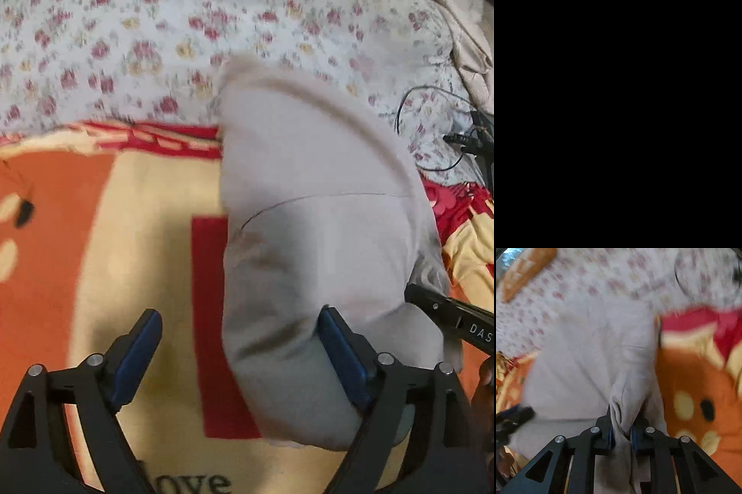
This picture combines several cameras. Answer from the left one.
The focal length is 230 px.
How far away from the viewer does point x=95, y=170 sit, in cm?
around 19 centimetres

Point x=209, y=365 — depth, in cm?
around 13 centimetres

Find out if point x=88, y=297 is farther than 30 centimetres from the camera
no

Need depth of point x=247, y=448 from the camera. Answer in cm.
around 10 centimetres

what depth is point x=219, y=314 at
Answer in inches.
around 6 inches

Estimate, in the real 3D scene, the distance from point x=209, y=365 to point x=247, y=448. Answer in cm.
around 6 centimetres

